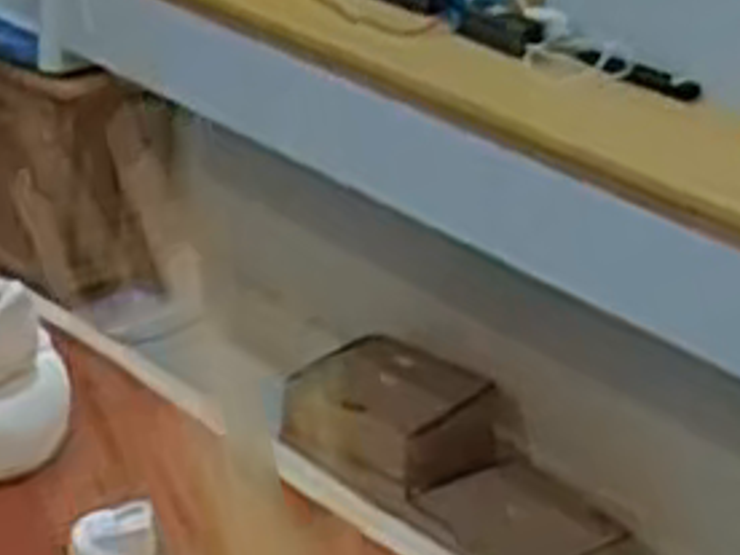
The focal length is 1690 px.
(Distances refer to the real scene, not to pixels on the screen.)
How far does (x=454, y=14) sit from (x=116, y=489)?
118.2 cm

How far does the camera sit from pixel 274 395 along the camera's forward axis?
252.9cm

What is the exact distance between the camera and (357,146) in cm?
256.4

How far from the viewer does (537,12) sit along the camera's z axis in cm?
235.9

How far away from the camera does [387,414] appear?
8.339ft

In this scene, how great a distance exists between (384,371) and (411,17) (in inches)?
20.60

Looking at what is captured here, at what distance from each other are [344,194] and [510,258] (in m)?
0.387

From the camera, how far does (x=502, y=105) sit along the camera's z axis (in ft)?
7.905

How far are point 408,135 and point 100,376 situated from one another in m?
0.987

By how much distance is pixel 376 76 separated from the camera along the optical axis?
2.522 meters

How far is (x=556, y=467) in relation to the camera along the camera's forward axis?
102.23 inches

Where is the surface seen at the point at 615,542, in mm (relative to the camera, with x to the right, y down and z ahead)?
(361, 398, 2593)

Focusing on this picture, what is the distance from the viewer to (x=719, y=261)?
2.153 meters

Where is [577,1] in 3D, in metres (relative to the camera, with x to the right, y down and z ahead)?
(0.265, -0.360, 2.315)

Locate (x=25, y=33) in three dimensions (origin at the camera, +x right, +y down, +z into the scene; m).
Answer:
(-0.580, -0.416, 2.835)

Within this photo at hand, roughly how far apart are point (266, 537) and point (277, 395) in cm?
112.4

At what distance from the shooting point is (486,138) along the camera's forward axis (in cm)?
244.2
